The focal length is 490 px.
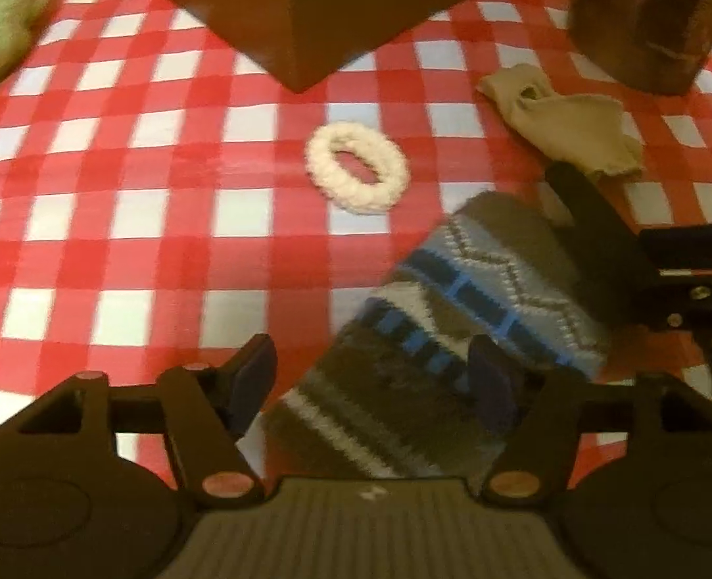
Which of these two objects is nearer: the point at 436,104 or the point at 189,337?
the point at 189,337

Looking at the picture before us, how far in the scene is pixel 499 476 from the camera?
0.216ft

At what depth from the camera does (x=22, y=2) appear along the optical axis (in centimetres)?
23.9

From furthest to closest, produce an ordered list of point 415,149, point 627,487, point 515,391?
point 415,149 → point 515,391 → point 627,487

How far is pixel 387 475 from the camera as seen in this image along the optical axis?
0.533ft

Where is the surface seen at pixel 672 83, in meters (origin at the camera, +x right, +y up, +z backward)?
(0.212, 0.130, -0.256)

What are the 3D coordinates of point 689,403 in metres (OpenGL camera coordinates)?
(0.063, -0.024, -0.077)

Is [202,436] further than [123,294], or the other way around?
[123,294]

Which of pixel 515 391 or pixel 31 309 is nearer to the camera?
pixel 515 391

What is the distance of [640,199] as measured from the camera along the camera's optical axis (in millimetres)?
233

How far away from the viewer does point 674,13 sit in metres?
0.209

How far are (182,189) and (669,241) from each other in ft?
0.723

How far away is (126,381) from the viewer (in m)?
0.190

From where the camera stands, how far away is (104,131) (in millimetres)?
243

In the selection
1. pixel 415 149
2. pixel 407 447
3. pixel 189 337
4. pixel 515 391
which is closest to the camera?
pixel 515 391

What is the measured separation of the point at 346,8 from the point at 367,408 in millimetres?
197

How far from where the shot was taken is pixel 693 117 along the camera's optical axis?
0.261 m

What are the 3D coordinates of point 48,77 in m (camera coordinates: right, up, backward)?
(-0.209, 0.134, -0.260)

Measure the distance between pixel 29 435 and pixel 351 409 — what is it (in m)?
0.117

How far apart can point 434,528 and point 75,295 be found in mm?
206

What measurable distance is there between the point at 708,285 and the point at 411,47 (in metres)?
0.221

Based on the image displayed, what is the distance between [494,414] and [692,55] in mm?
277

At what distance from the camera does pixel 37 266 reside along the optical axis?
0.686ft
